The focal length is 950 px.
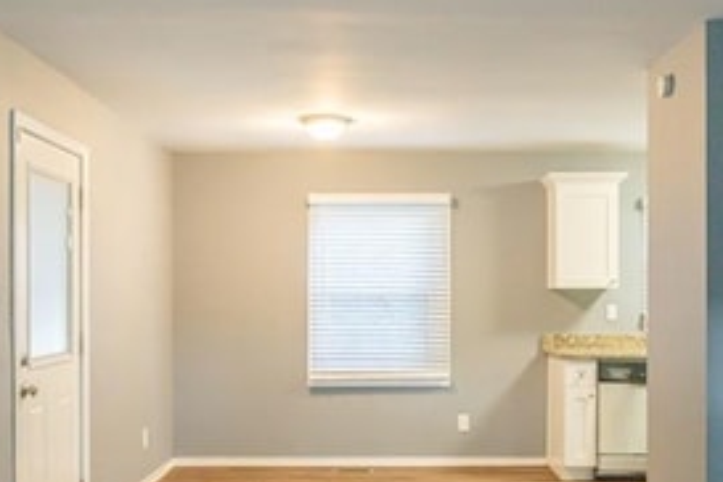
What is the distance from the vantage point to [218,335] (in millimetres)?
7611

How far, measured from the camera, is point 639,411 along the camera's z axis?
6.78 m

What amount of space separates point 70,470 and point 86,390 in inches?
18.7

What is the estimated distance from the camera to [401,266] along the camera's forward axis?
7.61 meters

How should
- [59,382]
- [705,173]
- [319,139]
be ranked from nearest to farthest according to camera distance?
1. [705,173]
2. [59,382]
3. [319,139]

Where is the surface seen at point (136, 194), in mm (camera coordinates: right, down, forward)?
(-1531, -305, 6564)

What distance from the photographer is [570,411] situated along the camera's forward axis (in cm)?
685

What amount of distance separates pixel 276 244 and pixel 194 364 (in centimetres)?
116

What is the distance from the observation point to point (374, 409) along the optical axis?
7.55 metres

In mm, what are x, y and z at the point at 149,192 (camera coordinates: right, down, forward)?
(-1523, -341, 6940)

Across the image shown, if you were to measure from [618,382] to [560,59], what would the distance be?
303cm

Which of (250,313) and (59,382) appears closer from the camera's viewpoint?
(59,382)

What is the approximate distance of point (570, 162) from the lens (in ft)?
25.0

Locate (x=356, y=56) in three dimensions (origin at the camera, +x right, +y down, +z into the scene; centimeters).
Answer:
(-2, -84, 451)

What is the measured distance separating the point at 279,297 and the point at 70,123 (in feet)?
9.27

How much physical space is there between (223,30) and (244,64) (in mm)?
594

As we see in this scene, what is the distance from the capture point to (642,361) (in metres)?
6.77

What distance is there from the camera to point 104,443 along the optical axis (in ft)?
18.6

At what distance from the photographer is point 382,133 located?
6745mm

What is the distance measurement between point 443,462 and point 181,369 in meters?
2.22

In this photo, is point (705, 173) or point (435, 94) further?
point (435, 94)

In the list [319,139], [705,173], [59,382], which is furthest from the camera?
[319,139]
